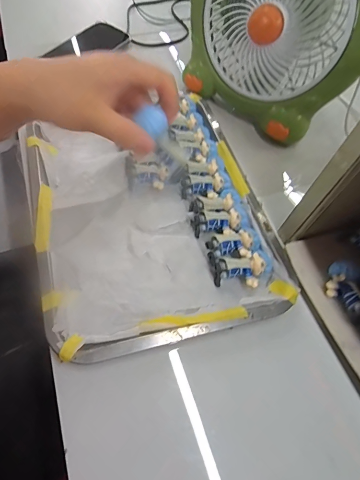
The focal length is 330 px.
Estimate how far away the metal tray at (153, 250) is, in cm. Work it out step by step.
Edge pixels: (48, 341), (294, 280)
Physical span ≈ 29.8 cm
Span in the image = √((294 − 48)² + (341 − 280)²) = 253 px
Depth = focal length × physical span / span in the image = 330 × 29.8 / 253 = 38.9 cm
